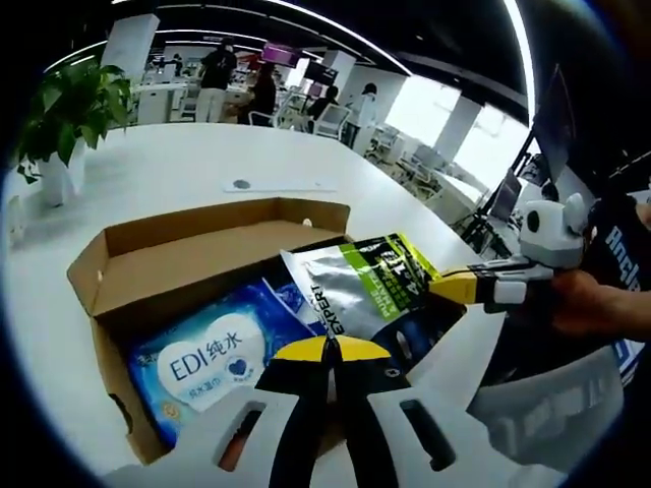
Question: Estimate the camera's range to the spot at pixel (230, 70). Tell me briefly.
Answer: Depth: 1.67 meters.

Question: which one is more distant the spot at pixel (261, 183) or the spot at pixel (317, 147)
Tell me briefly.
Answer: Farther: the spot at pixel (317, 147)

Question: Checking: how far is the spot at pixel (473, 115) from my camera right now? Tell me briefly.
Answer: 3.53 meters or so.

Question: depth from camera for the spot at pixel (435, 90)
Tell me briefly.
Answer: The spot at pixel (435, 90) sits about 4.02 meters away.

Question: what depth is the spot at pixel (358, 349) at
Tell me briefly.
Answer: Maybe 0.09 meters.

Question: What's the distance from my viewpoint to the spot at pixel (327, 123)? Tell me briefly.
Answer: Estimated at 2.82 meters.

